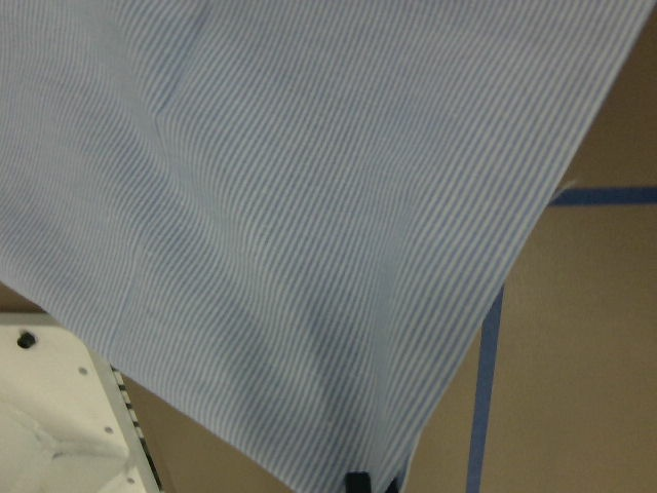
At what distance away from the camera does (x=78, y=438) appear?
1.212 feet

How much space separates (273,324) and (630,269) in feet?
0.673

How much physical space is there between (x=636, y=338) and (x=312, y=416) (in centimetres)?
22.0

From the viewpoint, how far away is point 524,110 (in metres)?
0.173

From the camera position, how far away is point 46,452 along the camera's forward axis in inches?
14.66

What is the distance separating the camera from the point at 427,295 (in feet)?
0.523

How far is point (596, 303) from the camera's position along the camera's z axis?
274 millimetres

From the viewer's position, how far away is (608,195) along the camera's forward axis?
0.804 feet

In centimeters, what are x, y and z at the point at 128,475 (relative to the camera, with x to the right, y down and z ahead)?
(-15.7, 18.0, 37.1)

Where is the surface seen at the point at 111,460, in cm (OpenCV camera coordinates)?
(-16.9, 16.7, 36.6)

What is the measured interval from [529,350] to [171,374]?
21.5 cm

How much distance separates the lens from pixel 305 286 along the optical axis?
0.593 ft

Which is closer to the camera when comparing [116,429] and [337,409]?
[337,409]

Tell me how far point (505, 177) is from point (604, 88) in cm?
5.2

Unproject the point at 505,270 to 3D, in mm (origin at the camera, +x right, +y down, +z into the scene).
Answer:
(59, 9, 159)

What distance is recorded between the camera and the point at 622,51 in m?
0.175

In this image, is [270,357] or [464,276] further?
[270,357]

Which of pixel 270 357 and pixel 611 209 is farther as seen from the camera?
pixel 611 209

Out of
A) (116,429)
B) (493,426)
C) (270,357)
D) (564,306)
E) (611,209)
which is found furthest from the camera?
(116,429)

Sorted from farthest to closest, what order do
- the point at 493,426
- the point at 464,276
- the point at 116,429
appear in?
the point at 116,429 > the point at 493,426 > the point at 464,276

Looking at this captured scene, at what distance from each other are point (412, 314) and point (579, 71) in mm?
110

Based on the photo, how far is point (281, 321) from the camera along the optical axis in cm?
18.2

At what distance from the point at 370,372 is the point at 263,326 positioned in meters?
0.046
